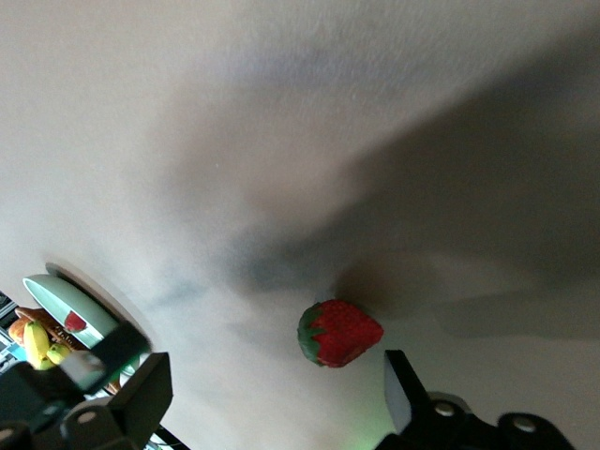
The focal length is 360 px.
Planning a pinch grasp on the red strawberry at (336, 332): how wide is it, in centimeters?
3.4 centimeters

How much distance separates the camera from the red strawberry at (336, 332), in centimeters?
16.5 centimeters

